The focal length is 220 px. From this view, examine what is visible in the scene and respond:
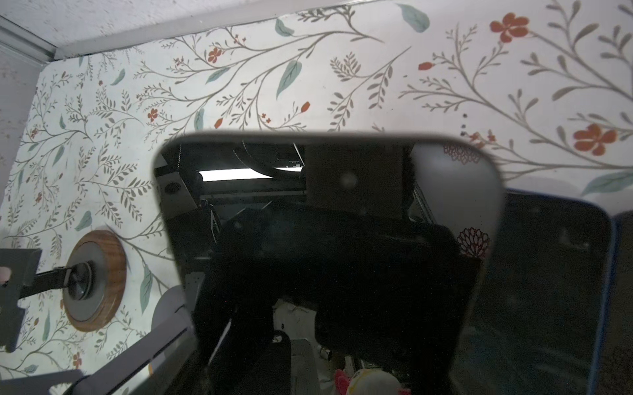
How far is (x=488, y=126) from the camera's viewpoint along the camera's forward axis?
0.131 metres

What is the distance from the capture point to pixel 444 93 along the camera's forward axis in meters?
0.142

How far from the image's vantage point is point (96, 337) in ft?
0.722

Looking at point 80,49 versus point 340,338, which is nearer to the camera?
point 340,338

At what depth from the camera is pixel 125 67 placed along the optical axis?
0.273 meters

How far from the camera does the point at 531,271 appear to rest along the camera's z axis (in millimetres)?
108

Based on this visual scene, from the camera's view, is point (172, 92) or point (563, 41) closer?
point (563, 41)

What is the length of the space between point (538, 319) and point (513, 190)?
2.34 inches

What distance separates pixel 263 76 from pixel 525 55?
0.183 metres

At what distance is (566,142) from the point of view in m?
0.118

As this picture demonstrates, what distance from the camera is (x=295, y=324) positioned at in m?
0.110

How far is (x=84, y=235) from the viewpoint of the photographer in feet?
0.826

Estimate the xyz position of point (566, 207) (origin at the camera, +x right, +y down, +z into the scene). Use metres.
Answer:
(0.121, 0.007, 0.106)

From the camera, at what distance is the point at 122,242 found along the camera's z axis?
0.745 feet

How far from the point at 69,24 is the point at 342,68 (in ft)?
1.457

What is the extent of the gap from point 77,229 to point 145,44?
0.220 meters

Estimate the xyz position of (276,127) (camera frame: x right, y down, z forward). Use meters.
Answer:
(-0.031, -0.049, 0.183)

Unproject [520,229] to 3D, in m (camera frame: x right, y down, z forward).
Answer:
(0.104, 0.018, 0.111)

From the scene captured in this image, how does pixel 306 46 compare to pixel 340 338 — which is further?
pixel 306 46

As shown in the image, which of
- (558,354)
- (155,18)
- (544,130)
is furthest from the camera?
(155,18)

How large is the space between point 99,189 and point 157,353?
20.7cm

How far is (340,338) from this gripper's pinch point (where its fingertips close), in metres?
0.019

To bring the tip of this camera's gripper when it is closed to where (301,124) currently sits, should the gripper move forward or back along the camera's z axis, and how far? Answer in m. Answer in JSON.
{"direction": "forward", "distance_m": 0.081}

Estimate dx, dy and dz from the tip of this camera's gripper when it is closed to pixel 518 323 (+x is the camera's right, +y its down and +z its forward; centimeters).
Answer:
(10.0, 1.0, 1.3)

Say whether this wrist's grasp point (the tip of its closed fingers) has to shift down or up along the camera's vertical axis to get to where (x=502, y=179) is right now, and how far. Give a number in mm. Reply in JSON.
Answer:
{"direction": "up", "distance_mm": 57}

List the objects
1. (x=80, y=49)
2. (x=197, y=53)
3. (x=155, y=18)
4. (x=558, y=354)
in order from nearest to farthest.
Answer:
(x=558, y=354), (x=197, y=53), (x=155, y=18), (x=80, y=49)

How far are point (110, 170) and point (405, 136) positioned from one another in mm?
313
